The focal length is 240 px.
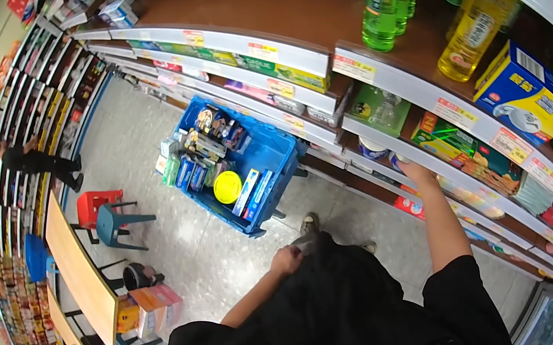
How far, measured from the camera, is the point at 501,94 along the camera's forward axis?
17.4 cm

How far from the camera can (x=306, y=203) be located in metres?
1.615

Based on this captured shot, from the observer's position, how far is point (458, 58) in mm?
197

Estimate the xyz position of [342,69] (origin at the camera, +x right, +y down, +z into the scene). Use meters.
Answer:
(0.093, -0.153, 0.316)

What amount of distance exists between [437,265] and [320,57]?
0.439 meters

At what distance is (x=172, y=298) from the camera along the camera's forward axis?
1819 millimetres

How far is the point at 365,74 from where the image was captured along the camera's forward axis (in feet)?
0.982

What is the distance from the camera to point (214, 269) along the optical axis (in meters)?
1.854

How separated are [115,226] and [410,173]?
2.150 m

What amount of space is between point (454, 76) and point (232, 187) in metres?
0.921

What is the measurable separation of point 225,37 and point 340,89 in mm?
259

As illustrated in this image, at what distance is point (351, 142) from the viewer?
784mm

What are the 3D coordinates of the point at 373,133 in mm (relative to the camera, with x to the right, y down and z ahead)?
(220, -91, 507)

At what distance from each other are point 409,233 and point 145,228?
92.75 inches

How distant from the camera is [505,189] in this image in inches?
14.35

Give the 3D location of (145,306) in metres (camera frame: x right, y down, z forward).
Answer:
(-1.095, 1.033, 1.470)

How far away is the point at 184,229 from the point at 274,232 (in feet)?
2.821

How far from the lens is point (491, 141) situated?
23.0 centimetres
